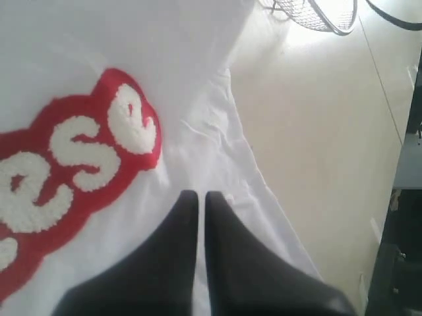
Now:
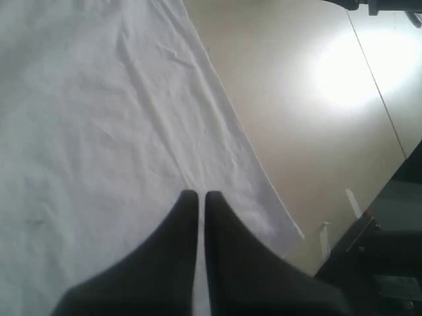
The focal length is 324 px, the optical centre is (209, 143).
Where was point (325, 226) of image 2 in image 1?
[361, 275]
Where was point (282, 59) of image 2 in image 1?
[312, 104]
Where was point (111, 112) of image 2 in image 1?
out of view
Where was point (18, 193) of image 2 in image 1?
out of view
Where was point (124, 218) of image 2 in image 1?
out of view
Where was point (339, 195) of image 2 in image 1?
[367, 231]
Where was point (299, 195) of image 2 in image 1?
[343, 260]
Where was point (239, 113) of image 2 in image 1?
[290, 210]
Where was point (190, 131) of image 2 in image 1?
hidden
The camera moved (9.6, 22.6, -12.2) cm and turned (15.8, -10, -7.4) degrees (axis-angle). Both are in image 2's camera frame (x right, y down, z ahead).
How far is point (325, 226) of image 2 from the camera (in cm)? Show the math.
Same point in image 1: (361, 275)
Lens distortion: small
With the camera's turn undone = (361, 275) rotated by (-15.8, 10, 7.4) degrees = (446, 452)
Parallax in y = 452 - 226 = 226 px
Pixels from centre = 452 - 143 = 309 px
Depth = (focal length * move down - pixels from centre * move ahead) / parallax = (324 * 22.6 - 309 * (-12.2)) / 226 = (7322.4 - (-3769.8)) / 226 = 11092.2 / 226 = 49.1 cm
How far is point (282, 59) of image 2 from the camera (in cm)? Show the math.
Same point in image 1: (312, 104)
Lens distortion: small
With the camera's turn undone = (312, 104) rotated by (-15.8, 10, 7.4) degrees = (379, 213)
Parallax in y = 213 - 59 = 154 px
Pixels from centre = 213 - 143 = 70 px
Depth = (focal length * move down - pixels from centre * move ahead) / parallax = (324 * 22.6 - 70 * (-12.2)) / 154 = (7322.4 - (-854)) / 154 = 8176.4 / 154 = 53.1 cm
